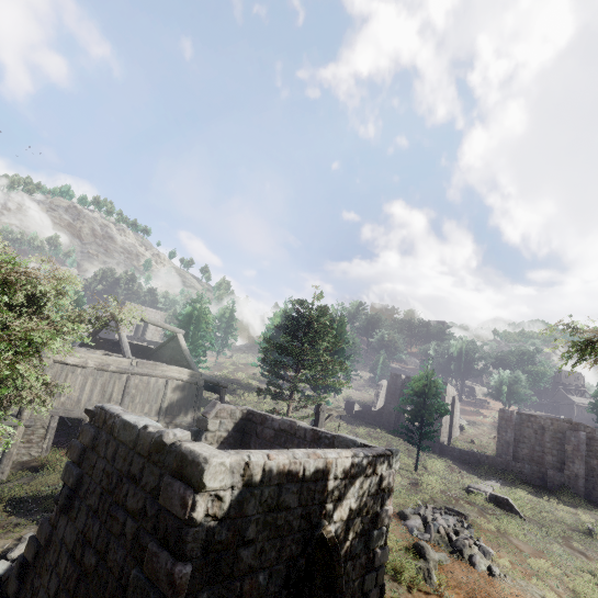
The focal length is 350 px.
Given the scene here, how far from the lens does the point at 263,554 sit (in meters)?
5.41

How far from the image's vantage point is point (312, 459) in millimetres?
6306

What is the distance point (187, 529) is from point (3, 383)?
27.3 feet

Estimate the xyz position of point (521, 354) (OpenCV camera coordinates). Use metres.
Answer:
(44.03, 11.38, 68.23)

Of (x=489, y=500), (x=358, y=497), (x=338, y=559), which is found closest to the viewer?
(x=338, y=559)

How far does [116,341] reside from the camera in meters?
26.7

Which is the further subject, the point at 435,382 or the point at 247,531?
the point at 435,382

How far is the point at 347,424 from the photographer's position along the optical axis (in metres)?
35.4

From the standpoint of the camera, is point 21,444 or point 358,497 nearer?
point 358,497

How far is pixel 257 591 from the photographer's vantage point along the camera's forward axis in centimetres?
530

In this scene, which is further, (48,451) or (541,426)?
(541,426)

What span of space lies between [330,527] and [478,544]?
13518 mm

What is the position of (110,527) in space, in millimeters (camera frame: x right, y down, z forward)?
(-3044, 3715, 5624)

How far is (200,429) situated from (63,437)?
557 inches

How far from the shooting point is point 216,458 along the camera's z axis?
4.78 metres

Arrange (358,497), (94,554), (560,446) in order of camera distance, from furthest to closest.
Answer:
1. (560,446)
2. (358,497)
3. (94,554)

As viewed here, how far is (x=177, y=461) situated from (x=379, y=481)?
5.15 metres

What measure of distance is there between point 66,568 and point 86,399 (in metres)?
14.2

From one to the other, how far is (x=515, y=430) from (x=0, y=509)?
3569 cm

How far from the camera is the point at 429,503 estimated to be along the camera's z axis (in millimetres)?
19740

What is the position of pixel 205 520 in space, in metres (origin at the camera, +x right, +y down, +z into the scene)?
(-1.25, 3.00, 4.65)

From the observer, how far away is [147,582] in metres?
4.59

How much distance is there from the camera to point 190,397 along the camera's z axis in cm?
2288
